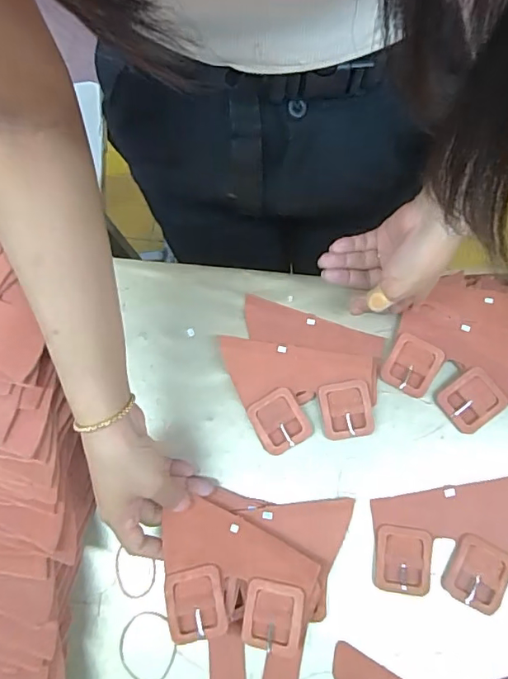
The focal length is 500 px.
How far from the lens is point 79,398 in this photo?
367 millimetres

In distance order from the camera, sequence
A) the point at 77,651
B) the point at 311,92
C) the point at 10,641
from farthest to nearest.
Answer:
1. the point at 77,651
2. the point at 10,641
3. the point at 311,92

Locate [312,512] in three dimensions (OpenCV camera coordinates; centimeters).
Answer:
(5.3, 15.2, 44.6)

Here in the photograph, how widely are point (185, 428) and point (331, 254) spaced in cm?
21.4

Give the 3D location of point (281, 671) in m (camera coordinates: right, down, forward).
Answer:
(0.024, 0.269, 0.418)

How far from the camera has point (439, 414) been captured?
46.4 centimetres

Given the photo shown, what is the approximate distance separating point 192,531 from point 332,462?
137 mm

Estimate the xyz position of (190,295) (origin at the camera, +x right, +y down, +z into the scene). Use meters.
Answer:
(-0.065, -0.046, 0.524)

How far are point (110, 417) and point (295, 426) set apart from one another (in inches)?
6.78

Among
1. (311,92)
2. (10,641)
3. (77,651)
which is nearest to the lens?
(311,92)

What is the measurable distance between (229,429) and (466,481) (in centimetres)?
22.0

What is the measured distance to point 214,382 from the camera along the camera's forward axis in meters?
0.498

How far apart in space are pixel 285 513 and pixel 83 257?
271 mm

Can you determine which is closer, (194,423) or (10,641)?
(10,641)

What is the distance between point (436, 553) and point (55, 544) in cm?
31.4

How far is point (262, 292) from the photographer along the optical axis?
516 mm

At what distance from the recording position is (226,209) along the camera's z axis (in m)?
0.517

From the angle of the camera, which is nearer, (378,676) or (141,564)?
(378,676)

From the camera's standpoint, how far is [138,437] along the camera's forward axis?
1.267 ft

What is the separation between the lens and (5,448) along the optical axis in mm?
436

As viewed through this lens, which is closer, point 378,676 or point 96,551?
point 378,676

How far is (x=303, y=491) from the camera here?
0.458 m

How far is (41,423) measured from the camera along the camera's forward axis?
44.8cm
